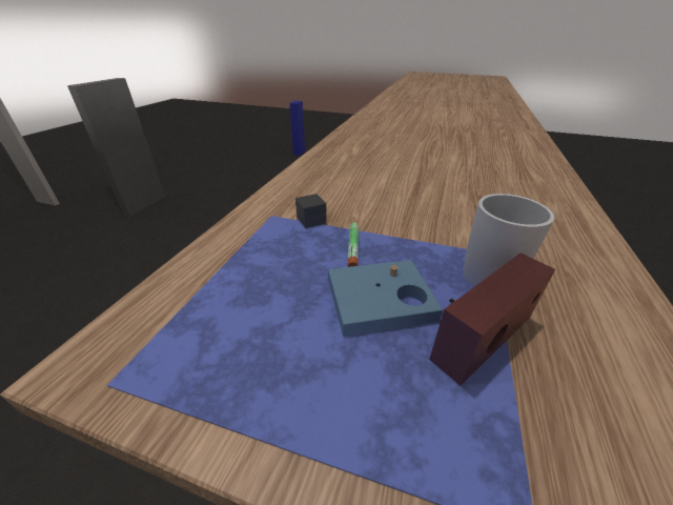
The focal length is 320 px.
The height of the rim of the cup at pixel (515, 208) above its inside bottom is 7.1 cm.
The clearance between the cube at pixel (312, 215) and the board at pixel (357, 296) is 10.4 cm.
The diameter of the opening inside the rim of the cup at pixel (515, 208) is 5.5 cm.
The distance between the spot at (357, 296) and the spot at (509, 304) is 12.0 cm.
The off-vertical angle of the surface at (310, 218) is 0°.
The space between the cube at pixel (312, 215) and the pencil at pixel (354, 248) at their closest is 3.2 cm.
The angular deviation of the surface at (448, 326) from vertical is 0°.
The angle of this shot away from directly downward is 54°.
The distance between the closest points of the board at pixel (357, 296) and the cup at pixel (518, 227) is 5.1 cm.
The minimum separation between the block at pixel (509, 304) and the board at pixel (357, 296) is 1.9 cm.
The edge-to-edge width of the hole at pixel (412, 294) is 2.7 cm.
